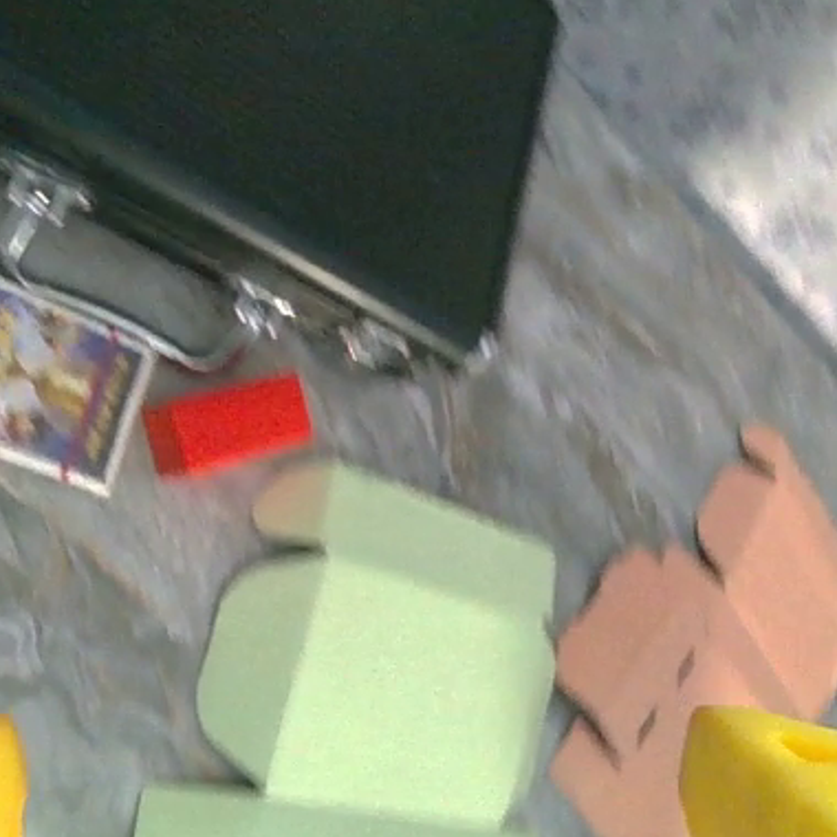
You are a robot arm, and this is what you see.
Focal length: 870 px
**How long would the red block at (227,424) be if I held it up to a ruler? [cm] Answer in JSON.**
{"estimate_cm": 6.7}

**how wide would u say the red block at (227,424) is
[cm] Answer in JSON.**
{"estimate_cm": 3.1}

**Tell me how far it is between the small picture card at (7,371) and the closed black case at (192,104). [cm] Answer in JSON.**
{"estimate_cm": 11.5}

